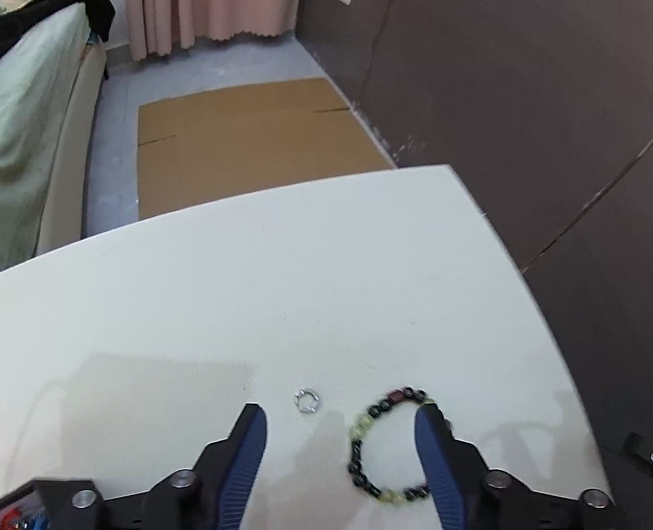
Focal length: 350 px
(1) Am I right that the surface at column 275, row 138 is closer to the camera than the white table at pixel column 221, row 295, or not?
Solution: No
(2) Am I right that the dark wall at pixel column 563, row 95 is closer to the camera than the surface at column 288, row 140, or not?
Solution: Yes
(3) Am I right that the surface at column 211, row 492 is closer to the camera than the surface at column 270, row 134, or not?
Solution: Yes
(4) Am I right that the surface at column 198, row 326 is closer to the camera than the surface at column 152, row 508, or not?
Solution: No
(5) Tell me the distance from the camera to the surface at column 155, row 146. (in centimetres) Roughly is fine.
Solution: The depth is 90 centimetres.
